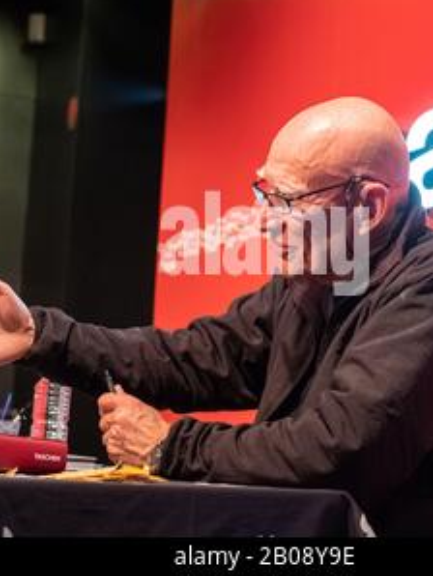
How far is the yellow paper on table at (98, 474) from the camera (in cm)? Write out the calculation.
Edge pixels: (48, 475), (156, 475)
Real size ≈ 14.2 cm
Size in the image = 156 - 48 = 108 px
Focal length ≈ 1120 px
Depth = focal length · real size / size in the image = 1120 · 14.2 / 108 = 147.3 cm
